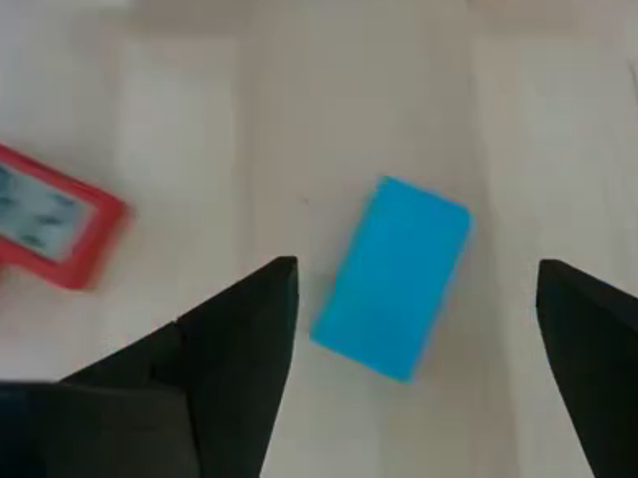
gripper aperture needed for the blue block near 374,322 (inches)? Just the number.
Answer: 1.4
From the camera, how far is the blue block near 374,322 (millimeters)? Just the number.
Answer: 176
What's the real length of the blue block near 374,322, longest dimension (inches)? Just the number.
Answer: 2.4
